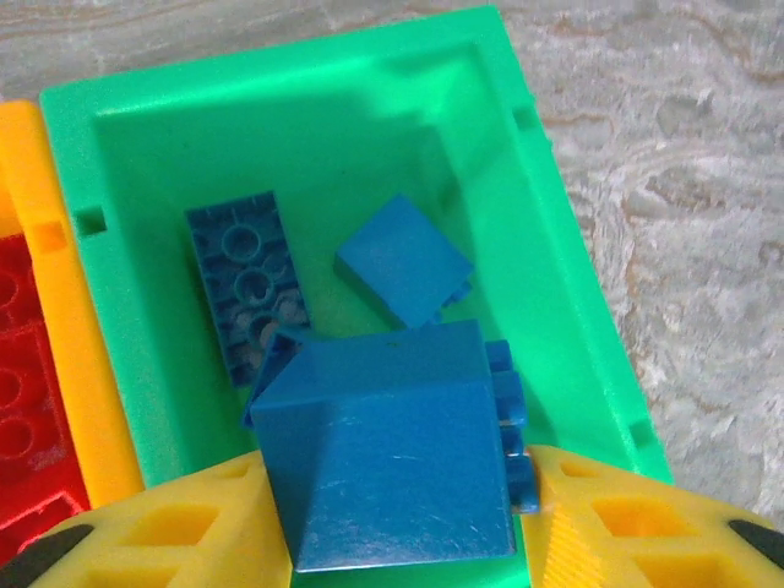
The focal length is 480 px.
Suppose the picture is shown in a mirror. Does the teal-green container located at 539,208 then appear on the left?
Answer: Yes
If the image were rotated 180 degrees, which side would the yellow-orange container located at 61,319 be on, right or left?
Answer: Right
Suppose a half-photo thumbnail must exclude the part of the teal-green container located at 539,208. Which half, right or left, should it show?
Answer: Left
